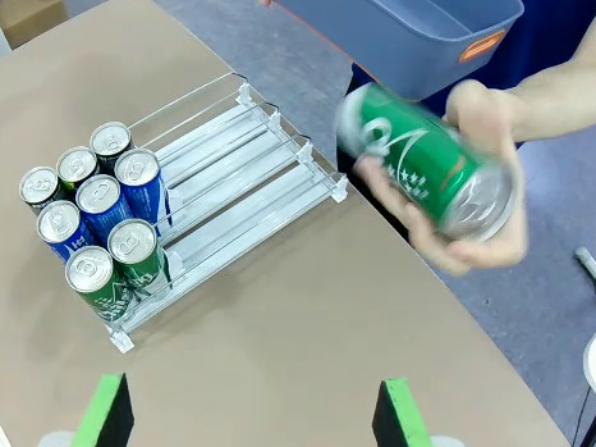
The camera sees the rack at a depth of 0.660 metres.
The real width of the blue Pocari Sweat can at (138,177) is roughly 0.045 metres.
